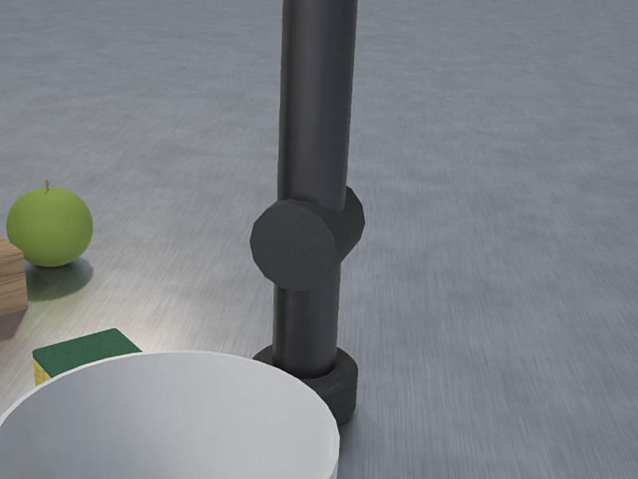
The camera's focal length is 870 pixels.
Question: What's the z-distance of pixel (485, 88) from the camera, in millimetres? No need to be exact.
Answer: about 1737 millimeters

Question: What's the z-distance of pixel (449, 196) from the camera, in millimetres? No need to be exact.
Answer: about 1087 millimeters

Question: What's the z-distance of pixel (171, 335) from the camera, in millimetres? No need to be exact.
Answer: about 717 millimeters

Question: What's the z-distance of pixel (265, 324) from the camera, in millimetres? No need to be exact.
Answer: about 743 millimeters

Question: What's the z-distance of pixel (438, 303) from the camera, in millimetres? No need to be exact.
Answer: about 796 millimeters

